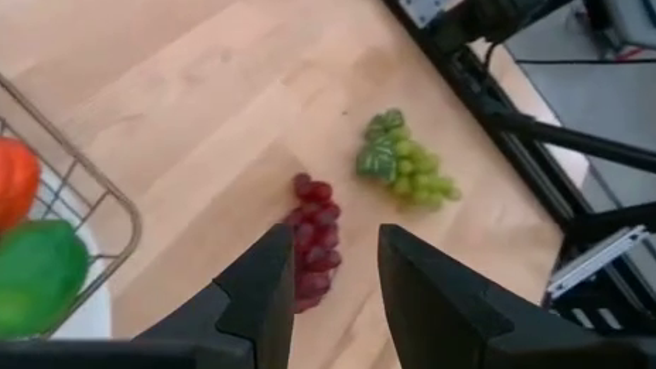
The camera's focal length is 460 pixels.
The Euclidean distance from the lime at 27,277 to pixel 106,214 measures 16.9 centimetres.
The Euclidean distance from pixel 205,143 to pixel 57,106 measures 13.2 centimetres.
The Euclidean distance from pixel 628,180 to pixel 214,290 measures 328.0 centimetres.
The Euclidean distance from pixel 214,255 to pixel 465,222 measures 34.9 centimetres.
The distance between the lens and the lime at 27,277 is 20.4 centimetres.
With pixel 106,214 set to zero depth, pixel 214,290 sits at -29.6 centimetres.
